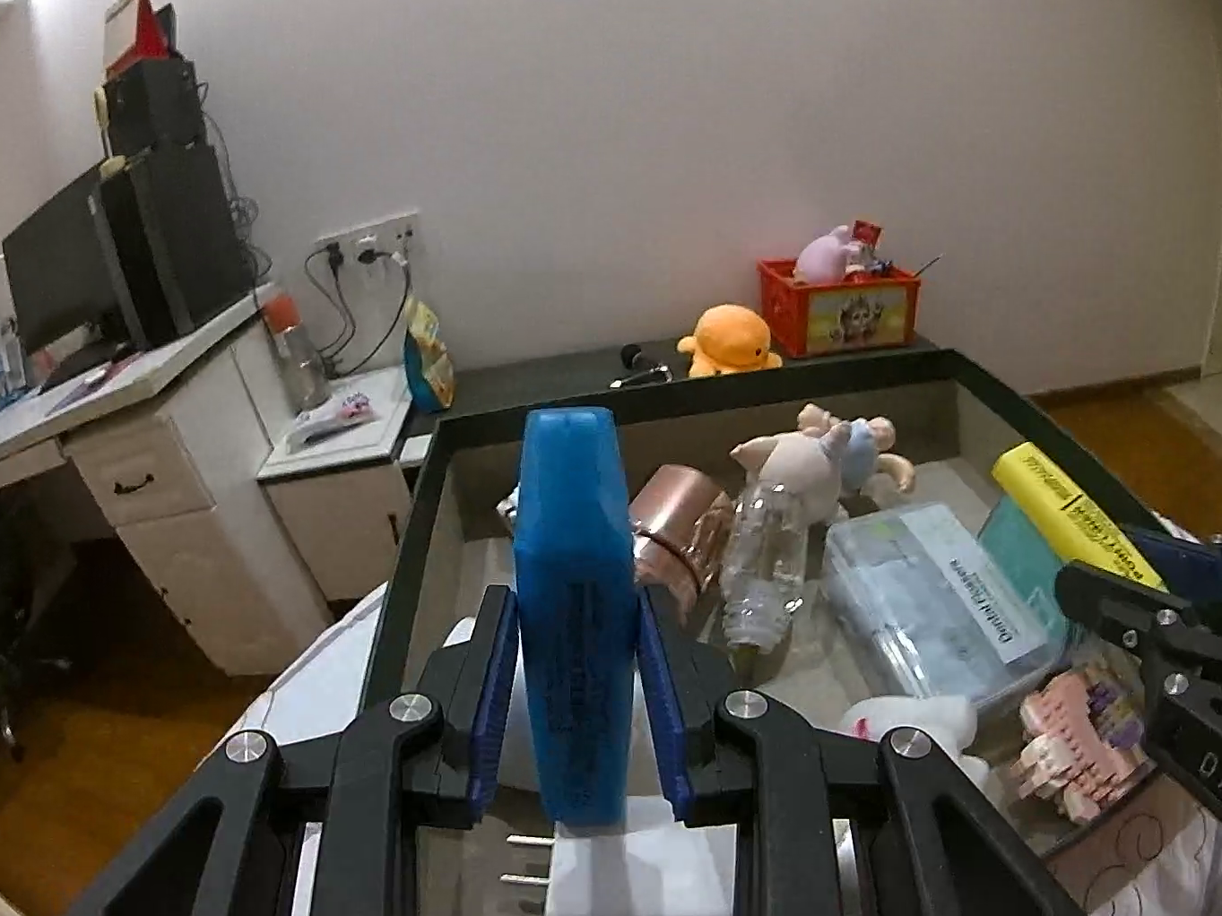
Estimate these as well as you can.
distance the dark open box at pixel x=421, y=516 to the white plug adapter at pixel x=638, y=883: 14.7 centimeters
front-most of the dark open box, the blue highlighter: the blue highlighter
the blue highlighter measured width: 2.4 centimeters
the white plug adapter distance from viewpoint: 10.2 centimeters
